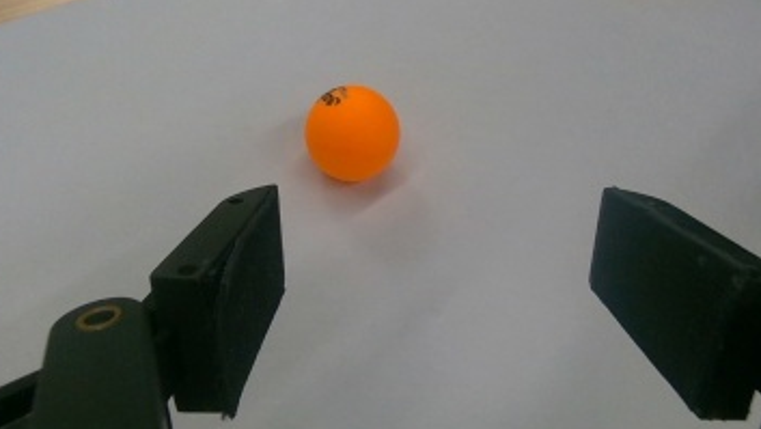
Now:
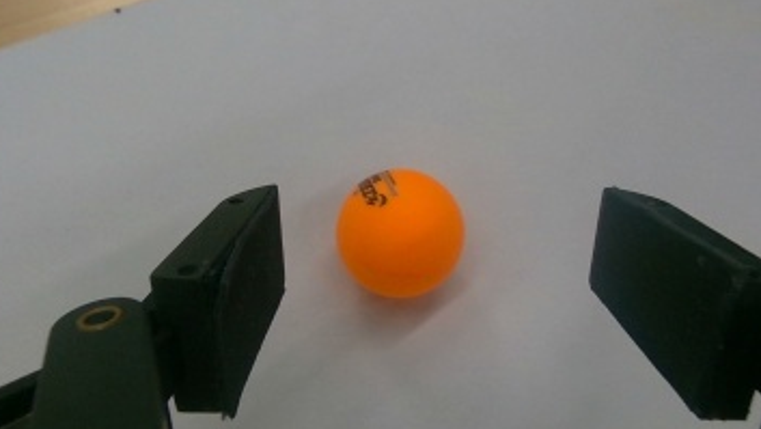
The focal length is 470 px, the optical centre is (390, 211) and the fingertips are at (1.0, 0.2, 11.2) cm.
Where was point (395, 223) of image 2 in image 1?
[348, 117]
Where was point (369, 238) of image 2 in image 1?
[329, 134]
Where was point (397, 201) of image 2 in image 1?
[349, 102]
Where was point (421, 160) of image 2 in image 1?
[369, 83]
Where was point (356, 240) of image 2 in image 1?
[320, 135]
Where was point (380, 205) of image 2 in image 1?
[335, 104]
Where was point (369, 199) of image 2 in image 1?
[327, 101]
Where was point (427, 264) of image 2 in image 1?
[374, 158]
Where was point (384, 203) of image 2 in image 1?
[339, 103]
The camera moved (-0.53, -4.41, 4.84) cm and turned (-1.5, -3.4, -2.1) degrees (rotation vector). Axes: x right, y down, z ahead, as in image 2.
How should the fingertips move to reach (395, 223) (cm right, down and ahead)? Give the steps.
Same point in image 1: (348, 117)
Lens distortion: small
With the camera's turn undone = (348, 117) rotated by (1.5, 3.4, 2.1) degrees = (380, 103)
Parallax in y = 103 − 223 = -120 px
Pixels from centre = 103 − 211 = -108 px
Depth = (focal length × move down − pixels from centre × move ahead) ÷ parallax = (470 × (-4.41) − (-108) × 4.84) ÷ (-120) = (-2072.7 − (-522.72)) ÷ (-120) = -1549.98 ÷ (-120) = 12.9 cm
Right of the camera = (x − centre x) × depth ÷ focal length = (395 − 390) × 12.9 ÷ 470 = 0.1 cm
Down from the camera = (y − centre y) × depth ÷ focal length = (223 − 211) × 12.9 ÷ 470 = 0.3 cm
Offset = (right, down, depth) − fingertips = (0.1, 0.3, 12.9) − (1.0, 0.2, 11.2) = (-0.9, 0.1, 1.7) cm
If I closed now, would that point be between the fingertips? no
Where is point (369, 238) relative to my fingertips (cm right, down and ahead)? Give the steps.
Same point in image 1: (329, 134)
Lens distortion: small
With the camera's turn undone = (329, 134) rotated by (1.5, 3.4, 2.1) degrees = (360, 120)
Parallax in y = 120 − 238 = -118 px
Pixels from centre = 120 − 211 = -91 px
Depth = (focal length × move down − pixels from centre × move ahead) ÷ parallax = (470 × (-4.41) − (-91) × 4.84) ÷ (-118) = (-2072.7 − (-440.44)) ÷ (-118) = -1632.26 ÷ (-118) = 13.8 cm
Right of the camera = (x − centre x) × depth ÷ focal length = (369 − 390) × 13.8 ÷ 470 = -0.6 cm
Down from the camera = (y − centre y) × depth ÷ focal length = (238 − 211) × 13.8 ÷ 470 = 0.8 cm
Offset = (right, down, depth) − fingertips = (-0.6, 0.8, 13.8) − (1.0, 0.2, 11.2) = (-1.6, 0.6, 2.6) cm
If I closed now, would that point be between the fingertips? no
